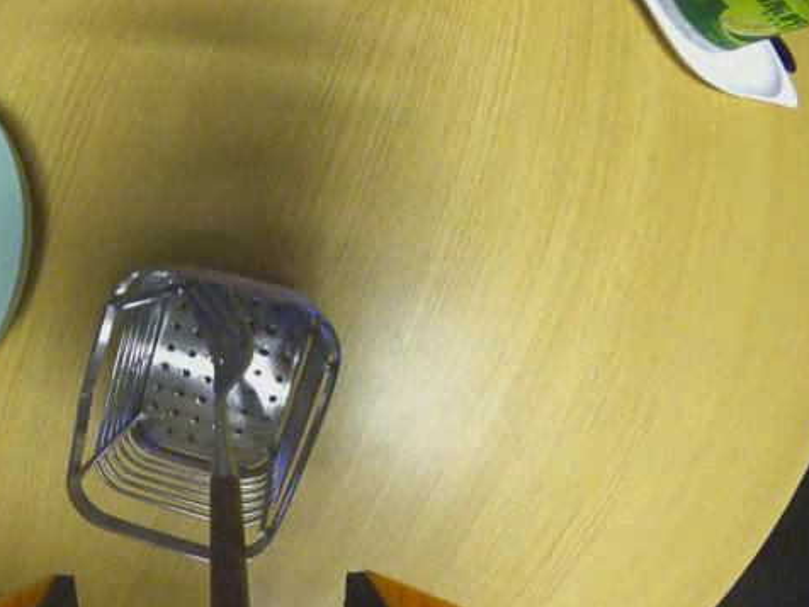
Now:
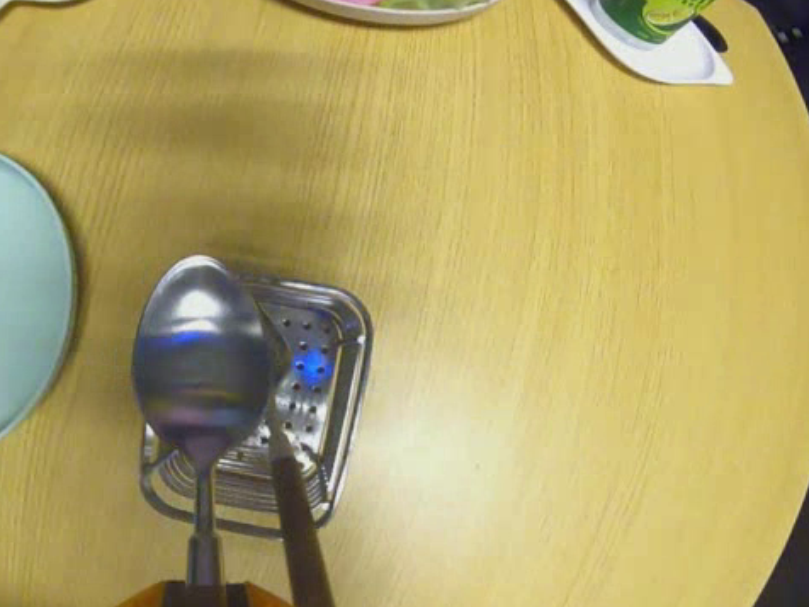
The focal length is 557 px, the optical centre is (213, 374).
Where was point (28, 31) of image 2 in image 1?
out of view
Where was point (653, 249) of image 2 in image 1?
[675, 266]
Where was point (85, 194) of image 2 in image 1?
[51, 132]
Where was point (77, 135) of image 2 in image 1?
[48, 66]
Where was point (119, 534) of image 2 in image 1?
[61, 504]
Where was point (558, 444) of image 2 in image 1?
[529, 459]
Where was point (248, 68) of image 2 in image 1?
[253, 5]
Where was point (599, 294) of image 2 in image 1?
[606, 308]
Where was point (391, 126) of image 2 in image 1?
[409, 88]
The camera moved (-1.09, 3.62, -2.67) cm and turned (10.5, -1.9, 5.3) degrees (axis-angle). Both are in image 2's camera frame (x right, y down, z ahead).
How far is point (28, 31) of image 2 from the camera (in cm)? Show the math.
In image 1: out of view, so can't triangulate
Depth by eye ≈ 31.0 cm
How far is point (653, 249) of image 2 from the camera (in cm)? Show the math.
In image 1: (675, 266)
Lens distortion: too large to triangulate
Depth by eye ≈ 25.2 cm
